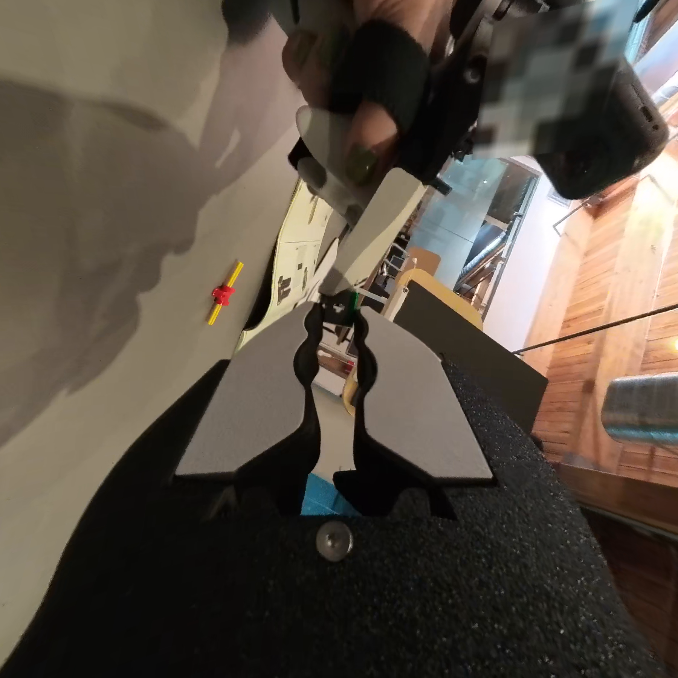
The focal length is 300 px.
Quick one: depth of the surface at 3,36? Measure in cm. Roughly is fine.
7 centimeters
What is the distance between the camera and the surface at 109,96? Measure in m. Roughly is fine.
0.10 meters
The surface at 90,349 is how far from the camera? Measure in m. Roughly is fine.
0.15 meters
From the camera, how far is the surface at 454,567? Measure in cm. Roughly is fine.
5 centimeters
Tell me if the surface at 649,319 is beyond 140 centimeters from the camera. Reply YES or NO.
YES
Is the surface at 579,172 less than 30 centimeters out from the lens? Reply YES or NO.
YES
